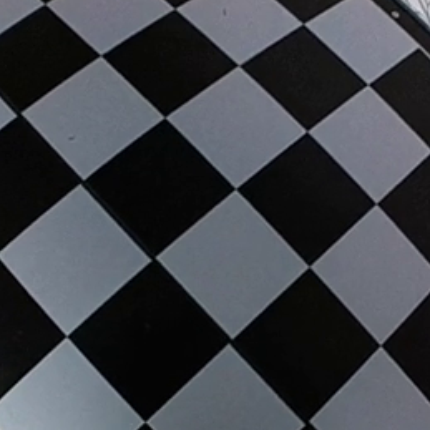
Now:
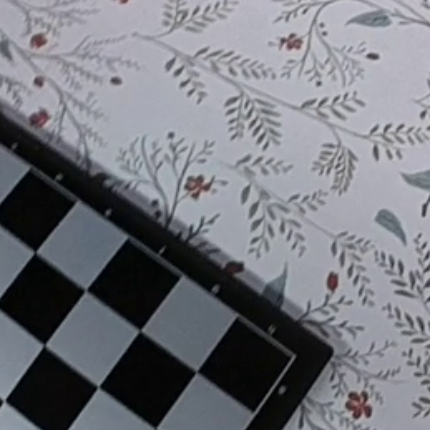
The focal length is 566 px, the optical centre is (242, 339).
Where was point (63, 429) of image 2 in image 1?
[317, 252]
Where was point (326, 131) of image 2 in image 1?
out of view
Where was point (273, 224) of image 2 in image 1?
out of view
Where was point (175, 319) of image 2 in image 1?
out of view
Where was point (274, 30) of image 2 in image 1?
out of view
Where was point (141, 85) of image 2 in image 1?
out of view
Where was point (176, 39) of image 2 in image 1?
out of view
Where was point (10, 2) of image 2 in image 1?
out of view
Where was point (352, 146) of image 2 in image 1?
out of view
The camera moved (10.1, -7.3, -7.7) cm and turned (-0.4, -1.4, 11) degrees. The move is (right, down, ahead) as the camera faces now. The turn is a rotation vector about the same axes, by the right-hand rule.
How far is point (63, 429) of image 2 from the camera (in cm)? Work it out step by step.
Match in image 1: (317, 252)
Lens distortion: too large to triangulate
Estimated depth ≈ 24.2 cm
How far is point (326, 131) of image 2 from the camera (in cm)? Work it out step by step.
Match in image 1: out of view, so can't triangulate
Estimated depth ≈ 29.8 cm
